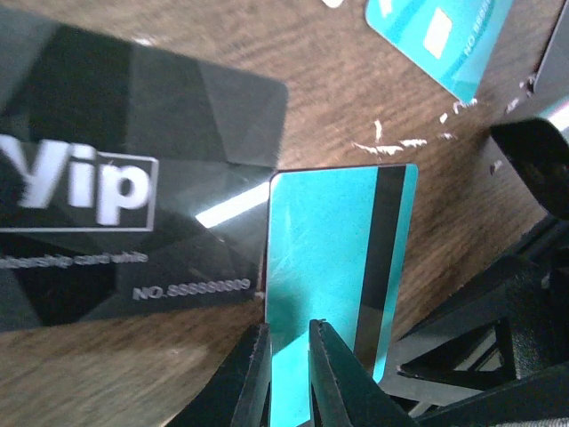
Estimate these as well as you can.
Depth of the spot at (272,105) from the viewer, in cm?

Seen from the camera, the spot at (272,105) lies at a depth of 8 cm.

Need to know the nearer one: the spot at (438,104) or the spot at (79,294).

Of the spot at (79,294) and the spot at (438,104), the one nearer the lens is the spot at (79,294).

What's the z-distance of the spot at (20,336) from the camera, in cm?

The spot at (20,336) lies at roughly 6 cm from the camera.

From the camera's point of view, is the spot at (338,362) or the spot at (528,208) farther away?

Comparing the spot at (528,208) with the spot at (338,362), the object at greater depth is the spot at (528,208).

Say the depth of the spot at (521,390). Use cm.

From the lens, the spot at (521,390) is about 9 cm away.

